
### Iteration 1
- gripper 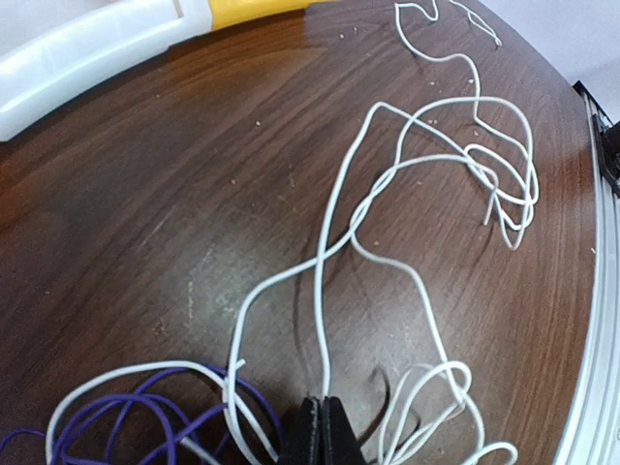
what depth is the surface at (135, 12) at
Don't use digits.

Ten centimetres.

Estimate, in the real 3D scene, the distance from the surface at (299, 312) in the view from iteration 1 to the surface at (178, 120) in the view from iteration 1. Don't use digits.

Ten centimetres.

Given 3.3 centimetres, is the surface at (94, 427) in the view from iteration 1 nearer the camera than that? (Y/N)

N.


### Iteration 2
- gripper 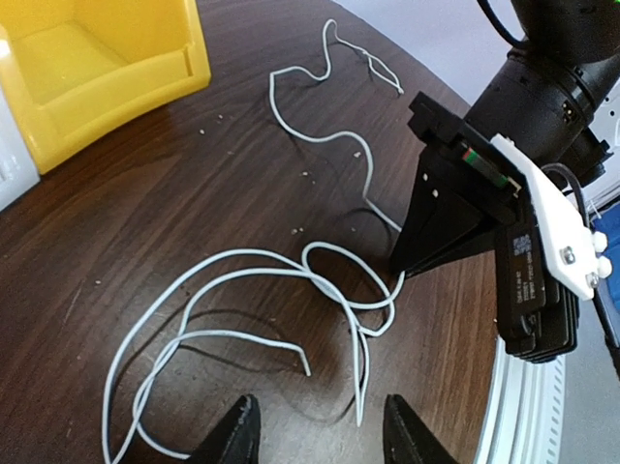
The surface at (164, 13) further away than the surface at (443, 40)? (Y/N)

N.

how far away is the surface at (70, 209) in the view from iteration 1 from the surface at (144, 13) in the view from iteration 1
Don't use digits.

Nine centimetres.

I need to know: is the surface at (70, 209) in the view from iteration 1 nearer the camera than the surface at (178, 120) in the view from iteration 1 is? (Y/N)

Y.

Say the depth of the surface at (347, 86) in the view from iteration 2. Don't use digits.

Thirty-one centimetres.

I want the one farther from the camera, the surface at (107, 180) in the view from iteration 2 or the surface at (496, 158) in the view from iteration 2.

The surface at (107, 180) in the view from iteration 2.

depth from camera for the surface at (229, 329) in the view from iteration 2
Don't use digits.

Fifteen centimetres.

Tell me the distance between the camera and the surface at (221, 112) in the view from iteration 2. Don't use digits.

Twenty-one centimetres.

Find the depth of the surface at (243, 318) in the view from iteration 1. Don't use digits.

Eleven centimetres.

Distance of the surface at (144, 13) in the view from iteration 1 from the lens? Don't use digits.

Ten centimetres.

